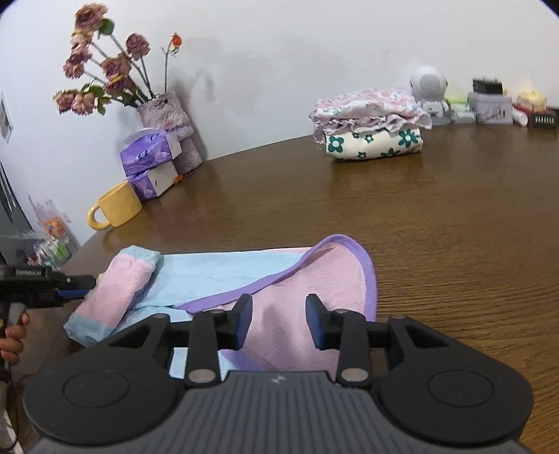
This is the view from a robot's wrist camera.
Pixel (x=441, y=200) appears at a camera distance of 24 centimeters.
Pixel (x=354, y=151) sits 36 centimeters from the camera.
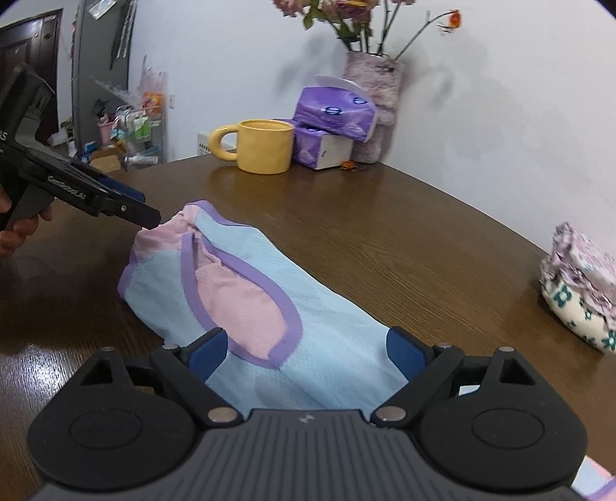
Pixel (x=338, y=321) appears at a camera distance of 19 centimeters.
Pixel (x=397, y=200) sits 35 centimeters from the camera.
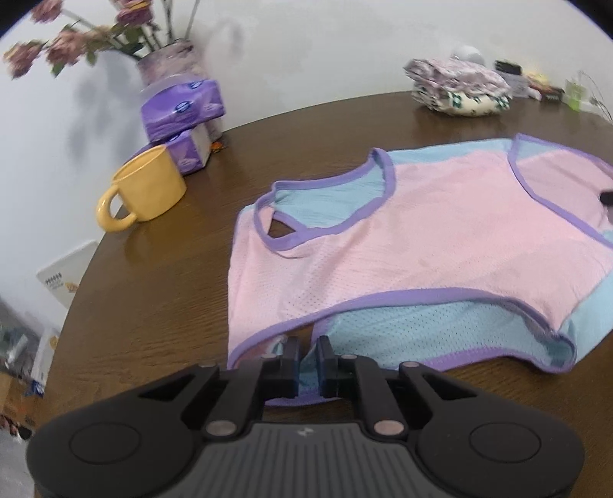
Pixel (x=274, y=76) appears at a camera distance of 52 centimeters.
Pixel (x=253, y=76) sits 51 centimeters from the camera.
